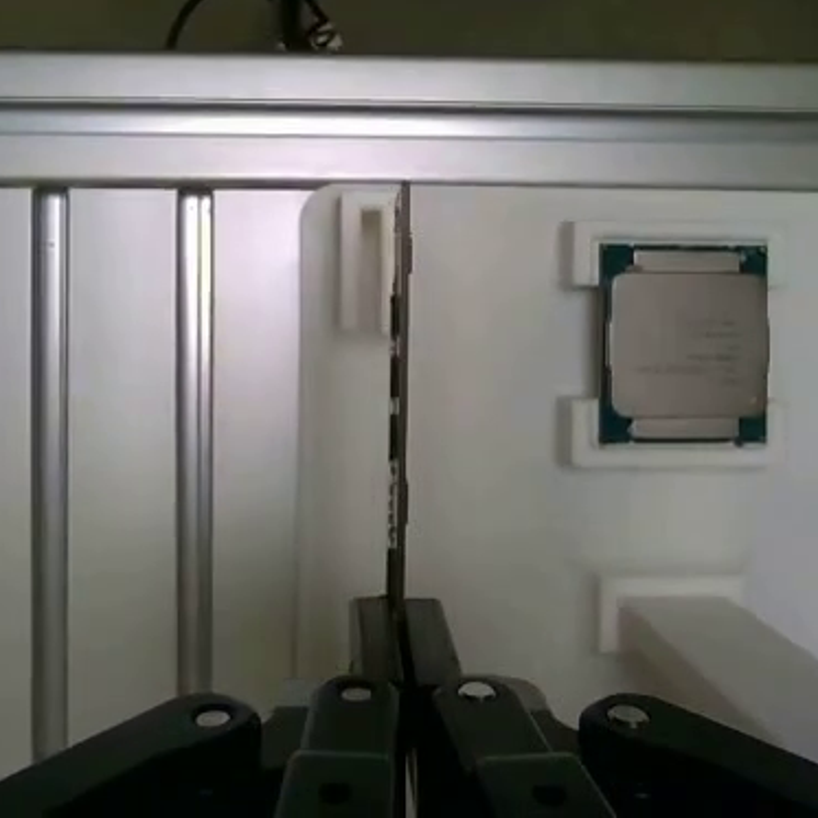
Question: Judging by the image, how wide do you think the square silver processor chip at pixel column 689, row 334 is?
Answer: Approximately 4.2 centimetres.

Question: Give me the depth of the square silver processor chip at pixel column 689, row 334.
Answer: Approximately 21.7 centimetres.

